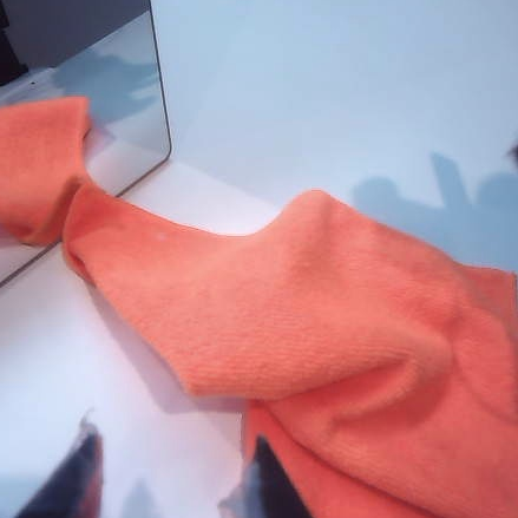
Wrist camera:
Approach-axis distance from fingertips to the orange cloth at (375, 353), please.
Answer: Roughly 11.0 cm ahead of the tips.
Give the horizontal offset in the image from the fingertips to the orange cloth at (375, 353).
Answer: Approximately 7.0 cm to the right.
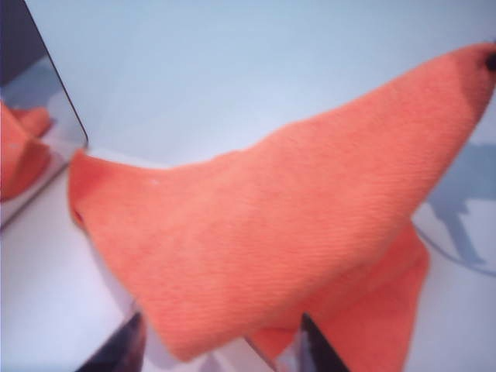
Approach-axis distance from fingertips to the orange cloth at (236, 242), please.
Answer: Roughly 7.7 cm ahead of the tips.
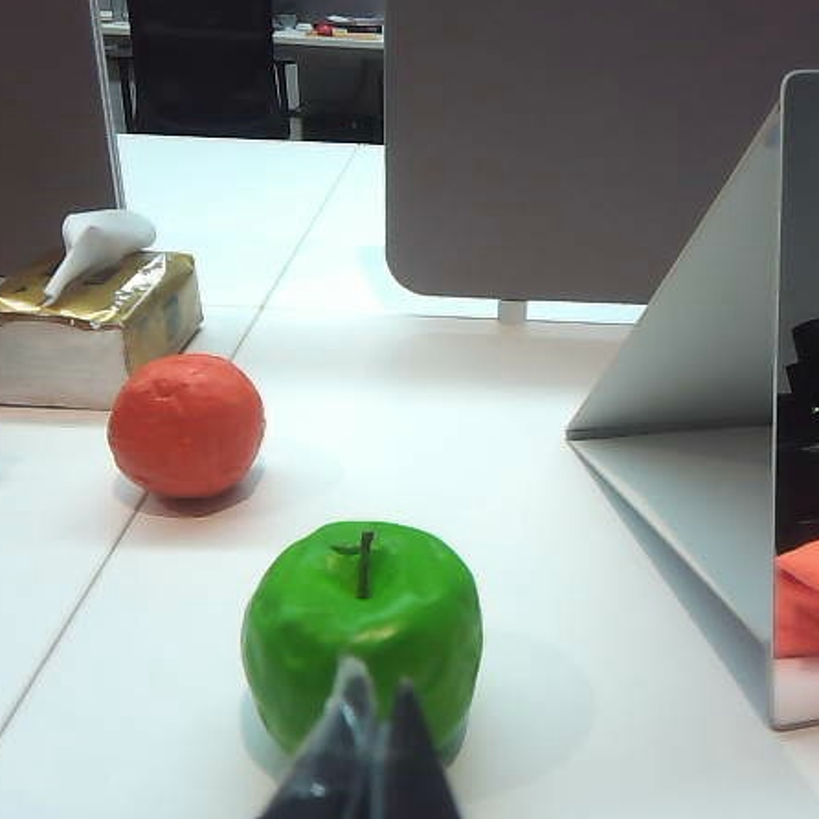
Approach-axis distance from fingertips to the orange fruit, please.
Answer: Roughly 26.3 cm ahead of the tips.
